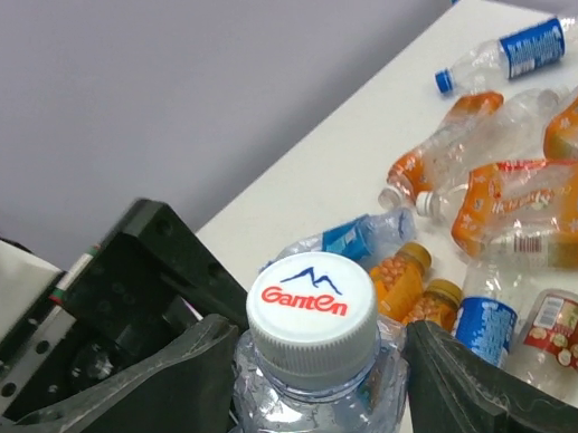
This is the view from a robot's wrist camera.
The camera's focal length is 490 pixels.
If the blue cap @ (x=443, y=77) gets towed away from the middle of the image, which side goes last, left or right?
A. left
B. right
A.
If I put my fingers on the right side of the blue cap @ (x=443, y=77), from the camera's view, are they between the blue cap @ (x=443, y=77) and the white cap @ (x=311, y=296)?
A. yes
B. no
B.
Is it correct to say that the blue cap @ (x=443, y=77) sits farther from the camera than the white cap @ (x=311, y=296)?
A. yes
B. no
A.
